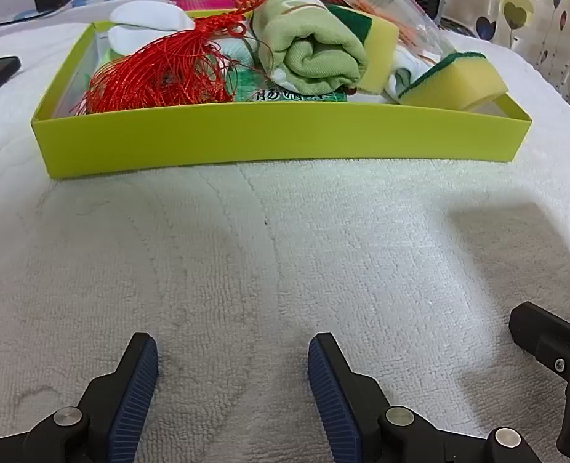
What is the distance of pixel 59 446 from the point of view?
58mm

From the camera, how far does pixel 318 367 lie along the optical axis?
0.11 m

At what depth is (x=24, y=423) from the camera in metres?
0.09

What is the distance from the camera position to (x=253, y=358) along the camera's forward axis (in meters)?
0.12

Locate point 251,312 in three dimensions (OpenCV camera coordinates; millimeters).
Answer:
(-11, 28, 131)

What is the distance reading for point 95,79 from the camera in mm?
164

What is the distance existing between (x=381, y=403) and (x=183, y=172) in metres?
0.14

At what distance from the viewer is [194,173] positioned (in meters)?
0.17

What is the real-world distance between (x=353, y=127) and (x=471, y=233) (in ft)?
0.25

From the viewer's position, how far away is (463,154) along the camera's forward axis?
0.667 feet

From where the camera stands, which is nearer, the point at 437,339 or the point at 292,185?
the point at 437,339

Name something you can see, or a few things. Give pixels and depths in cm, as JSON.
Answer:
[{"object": "red tassel knot", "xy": [159, 74], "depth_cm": 16.0}, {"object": "lime-green tray", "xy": [282, 133], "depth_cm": 17.0}, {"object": "plastic packet", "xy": [393, 0], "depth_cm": 20.1}, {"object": "rolled green towel", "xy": [309, 47], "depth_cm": 17.7}]

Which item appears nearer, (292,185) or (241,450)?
(241,450)

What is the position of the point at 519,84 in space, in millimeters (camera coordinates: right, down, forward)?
(259, -159, 333)

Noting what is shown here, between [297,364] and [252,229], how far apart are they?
6.0 cm

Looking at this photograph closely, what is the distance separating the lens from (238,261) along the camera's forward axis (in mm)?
145

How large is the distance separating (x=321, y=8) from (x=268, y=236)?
0.15 metres

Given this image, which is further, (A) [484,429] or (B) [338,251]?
(B) [338,251]
